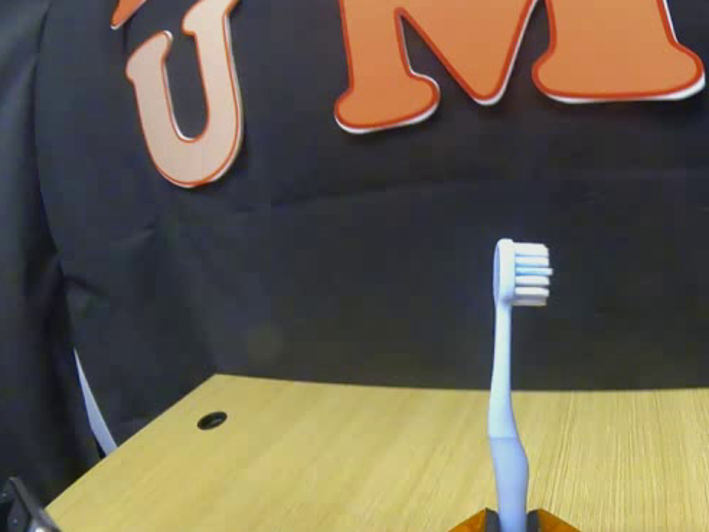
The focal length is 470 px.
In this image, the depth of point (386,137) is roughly 462 mm.
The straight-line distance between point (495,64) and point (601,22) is 107 mm.
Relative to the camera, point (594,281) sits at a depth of 419 mm.
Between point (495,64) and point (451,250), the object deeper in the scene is point (451,250).
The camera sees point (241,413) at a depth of 673 mm.
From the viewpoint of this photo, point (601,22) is 312 mm away.
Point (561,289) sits 440 mm from the camera.
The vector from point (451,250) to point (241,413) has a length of 435 mm.
